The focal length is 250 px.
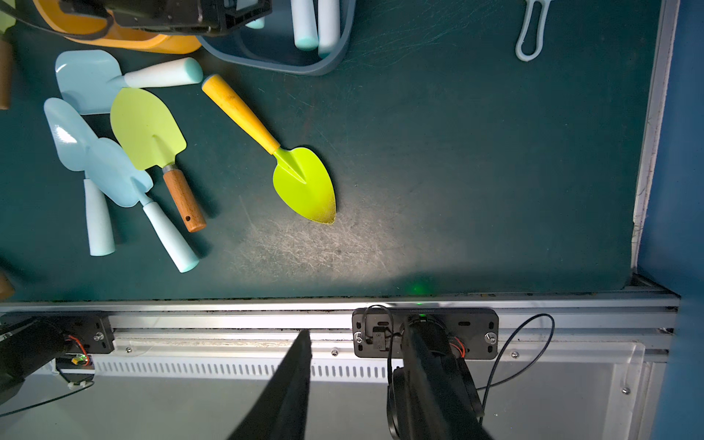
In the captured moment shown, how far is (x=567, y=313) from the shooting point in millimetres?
332

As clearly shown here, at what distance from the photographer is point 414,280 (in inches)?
13.58

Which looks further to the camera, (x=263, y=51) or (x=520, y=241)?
(x=520, y=241)

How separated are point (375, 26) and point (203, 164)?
0.893 ft

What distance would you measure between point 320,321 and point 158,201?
285 mm

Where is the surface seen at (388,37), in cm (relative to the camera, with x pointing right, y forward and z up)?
(4.1, 28.4, 18.1)

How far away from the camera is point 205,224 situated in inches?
13.14

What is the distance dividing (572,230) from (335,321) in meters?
0.334

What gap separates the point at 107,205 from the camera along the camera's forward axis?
36.2cm

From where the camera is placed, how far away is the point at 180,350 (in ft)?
1.326

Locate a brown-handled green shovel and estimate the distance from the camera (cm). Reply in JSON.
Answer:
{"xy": [149, 129], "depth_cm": 32.7}

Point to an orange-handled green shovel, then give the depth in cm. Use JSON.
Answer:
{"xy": [304, 187], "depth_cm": 32.5}

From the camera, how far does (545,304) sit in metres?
0.331

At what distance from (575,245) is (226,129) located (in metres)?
0.469

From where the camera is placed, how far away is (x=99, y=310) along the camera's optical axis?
40.4cm

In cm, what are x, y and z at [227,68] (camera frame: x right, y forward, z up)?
(-15.4, 30.6, 16.1)

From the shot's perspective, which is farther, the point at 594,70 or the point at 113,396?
the point at 113,396

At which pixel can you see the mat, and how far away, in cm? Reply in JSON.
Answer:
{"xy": [457, 172], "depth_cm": 30.8}

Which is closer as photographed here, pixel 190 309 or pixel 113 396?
pixel 190 309

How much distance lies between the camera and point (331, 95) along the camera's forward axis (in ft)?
0.994
